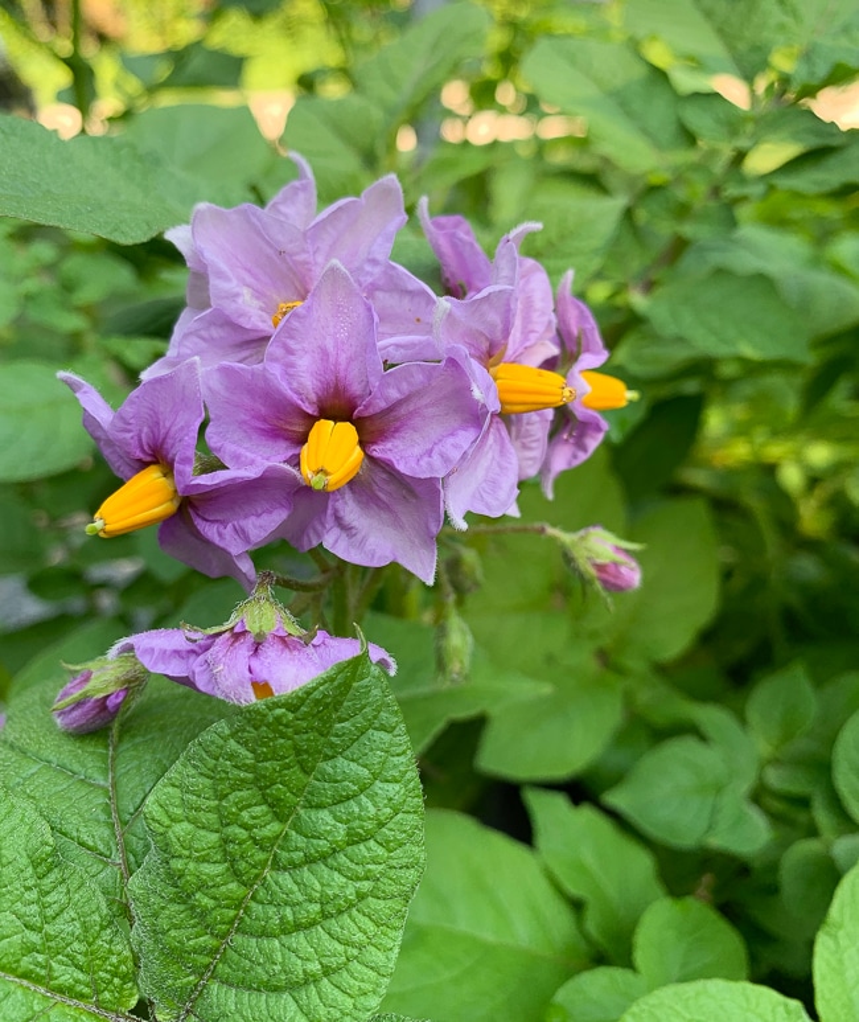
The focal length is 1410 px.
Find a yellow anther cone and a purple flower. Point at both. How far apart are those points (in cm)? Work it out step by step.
Yellow anther cone: pixel (136, 504), depth ≈ 14.9 cm
Purple flower: pixel (501, 351), depth ≈ 15.8 cm
Difference across the image ≈ 4.3 cm
Depth difference = 15.8 - 14.9 = 0.9 cm
Total distance = sqrt(difference across the image^2 + depth difference^2) = sqrt(4.3^2 + 0.9^2) = 4.4 cm
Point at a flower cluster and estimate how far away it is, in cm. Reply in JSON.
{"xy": [346, 386], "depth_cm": 14.8}
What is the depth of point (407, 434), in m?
0.15
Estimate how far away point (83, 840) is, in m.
0.14
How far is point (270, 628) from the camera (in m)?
0.14
